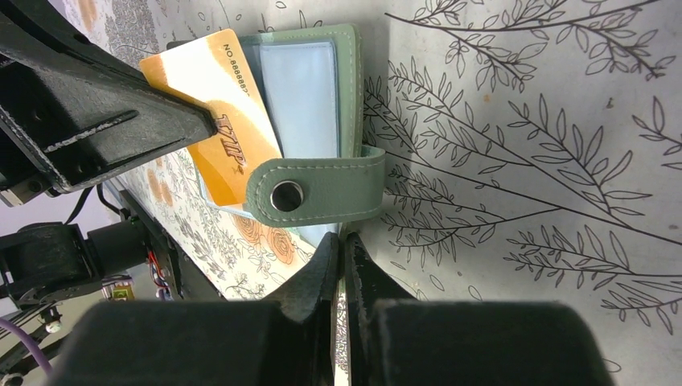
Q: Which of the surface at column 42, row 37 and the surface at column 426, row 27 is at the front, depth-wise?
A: surface at column 426, row 27
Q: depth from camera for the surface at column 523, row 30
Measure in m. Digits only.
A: 0.089
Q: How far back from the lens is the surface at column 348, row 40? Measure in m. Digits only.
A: 0.116
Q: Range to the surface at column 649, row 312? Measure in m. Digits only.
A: 0.087
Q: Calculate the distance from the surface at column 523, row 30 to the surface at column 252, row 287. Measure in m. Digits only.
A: 0.243
